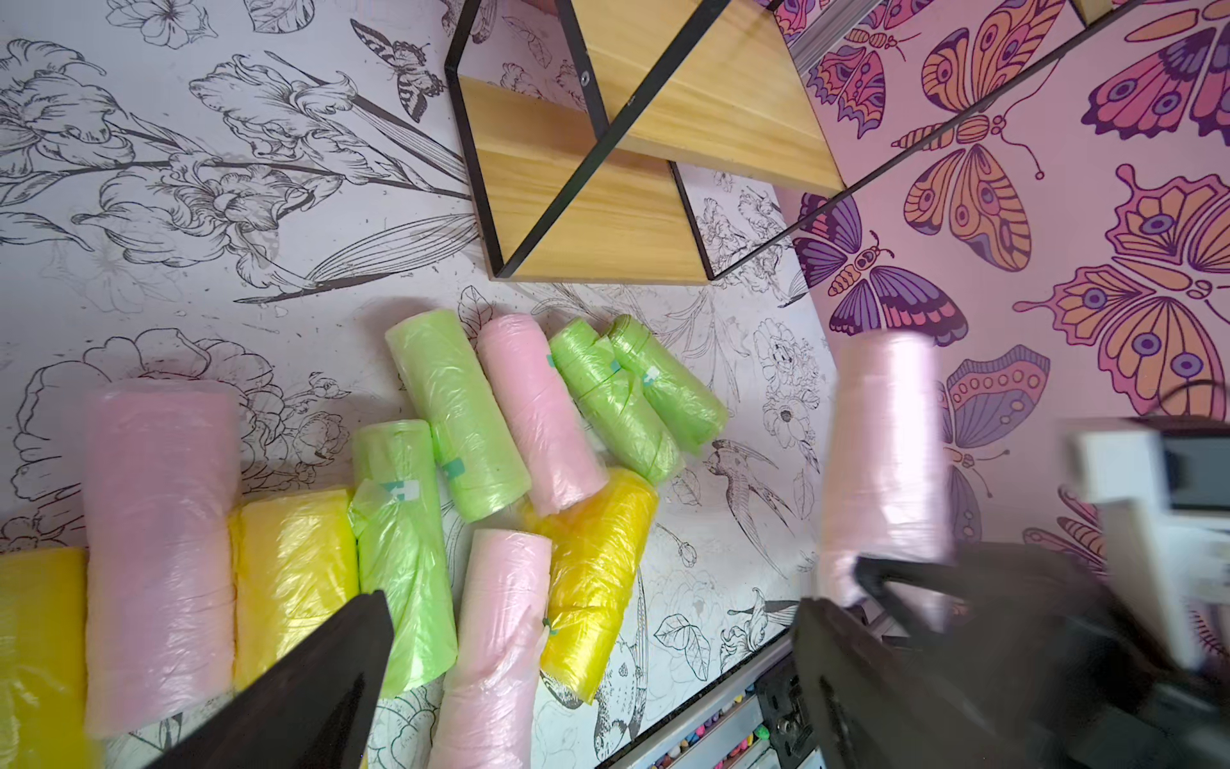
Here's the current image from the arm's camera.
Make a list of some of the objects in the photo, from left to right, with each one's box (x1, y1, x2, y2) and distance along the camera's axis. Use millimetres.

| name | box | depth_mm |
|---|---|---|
| yellow plastic bag roll | [232, 488, 359, 690] | 210 |
| green plastic bag roll | [350, 420, 457, 697] | 236 |
| green plastic bag roll | [386, 310, 531, 522] | 282 |
| wooden shelf | [459, 76, 707, 285] | 482 |
| yellow plastic bag roll | [527, 468, 659, 703] | 307 |
| green plastic bag roll | [550, 318, 682, 485] | 352 |
| wooden shelf | [572, 0, 844, 195] | 335 |
| green plastic bag roll | [607, 315, 728, 454] | 399 |

